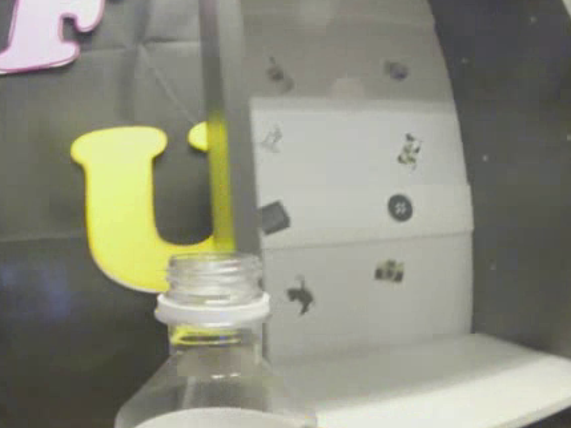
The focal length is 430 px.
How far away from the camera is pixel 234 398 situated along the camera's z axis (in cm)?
11.1

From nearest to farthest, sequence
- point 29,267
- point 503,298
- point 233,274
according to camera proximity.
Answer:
point 233,274 < point 503,298 < point 29,267

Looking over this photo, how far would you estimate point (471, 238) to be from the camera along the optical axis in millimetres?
711

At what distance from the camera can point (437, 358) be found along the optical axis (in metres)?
0.587

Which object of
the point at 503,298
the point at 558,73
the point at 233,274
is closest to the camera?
the point at 233,274

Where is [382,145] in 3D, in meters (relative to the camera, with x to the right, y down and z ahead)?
(0.165, -0.129, 0.693)

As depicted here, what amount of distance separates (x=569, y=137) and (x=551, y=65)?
0.379ft

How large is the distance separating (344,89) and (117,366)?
2.400 ft

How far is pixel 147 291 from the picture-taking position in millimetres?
781

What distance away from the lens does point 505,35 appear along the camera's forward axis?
1.824 ft

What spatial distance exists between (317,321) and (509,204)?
1.227ft

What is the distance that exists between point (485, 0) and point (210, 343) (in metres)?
0.737

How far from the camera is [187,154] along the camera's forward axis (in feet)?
2.771

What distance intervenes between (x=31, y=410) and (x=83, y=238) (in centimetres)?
44.9

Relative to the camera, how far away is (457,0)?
64.3 centimetres

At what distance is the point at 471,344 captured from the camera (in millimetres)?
625

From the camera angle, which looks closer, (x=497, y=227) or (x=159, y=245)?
(x=497, y=227)

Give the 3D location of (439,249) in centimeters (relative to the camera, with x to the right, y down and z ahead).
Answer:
(26.8, 6.6, 69.7)

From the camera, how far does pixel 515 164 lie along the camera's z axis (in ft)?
1.941

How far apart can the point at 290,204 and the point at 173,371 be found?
54.0cm

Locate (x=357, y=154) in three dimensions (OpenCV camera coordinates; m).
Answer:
(0.119, -0.109, 0.682)
